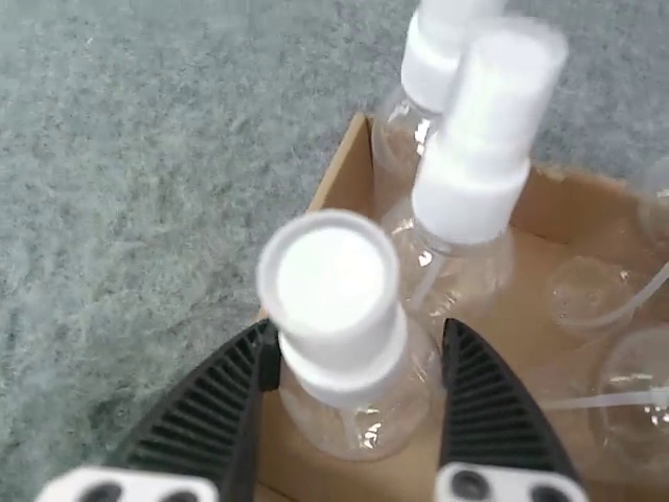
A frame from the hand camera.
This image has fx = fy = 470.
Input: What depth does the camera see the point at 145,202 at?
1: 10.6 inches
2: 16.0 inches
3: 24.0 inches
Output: 1
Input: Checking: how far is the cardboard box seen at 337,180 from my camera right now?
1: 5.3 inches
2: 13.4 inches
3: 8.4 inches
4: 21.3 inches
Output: 3
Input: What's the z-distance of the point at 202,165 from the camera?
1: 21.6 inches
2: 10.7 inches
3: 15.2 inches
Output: 2
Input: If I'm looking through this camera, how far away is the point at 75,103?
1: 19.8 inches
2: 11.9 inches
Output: 2
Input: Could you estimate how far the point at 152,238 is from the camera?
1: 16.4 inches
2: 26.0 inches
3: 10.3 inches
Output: 3
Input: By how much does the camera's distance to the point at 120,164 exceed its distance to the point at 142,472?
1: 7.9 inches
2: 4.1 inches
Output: 1
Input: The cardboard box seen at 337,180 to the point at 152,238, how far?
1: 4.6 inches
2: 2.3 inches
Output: 1
